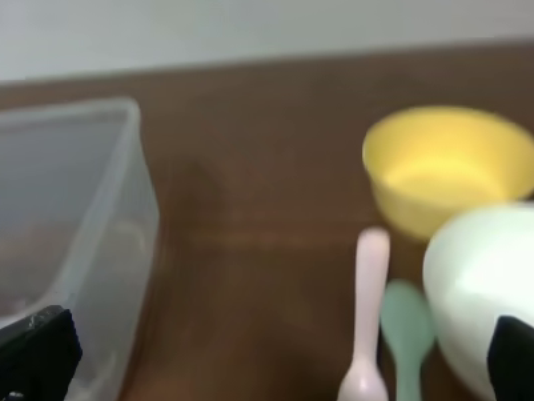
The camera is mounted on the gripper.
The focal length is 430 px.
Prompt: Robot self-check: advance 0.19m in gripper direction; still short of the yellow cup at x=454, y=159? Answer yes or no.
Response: Yes.

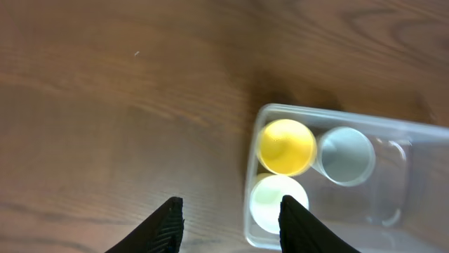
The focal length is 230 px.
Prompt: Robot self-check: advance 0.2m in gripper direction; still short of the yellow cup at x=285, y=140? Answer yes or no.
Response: Yes.

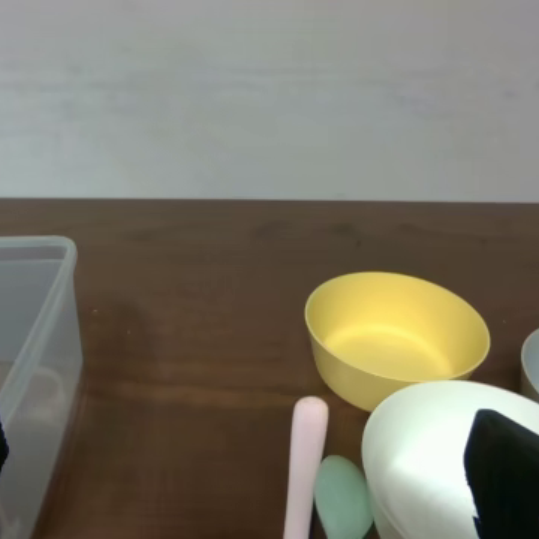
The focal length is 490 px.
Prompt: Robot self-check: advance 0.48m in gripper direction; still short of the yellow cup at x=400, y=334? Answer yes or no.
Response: No.

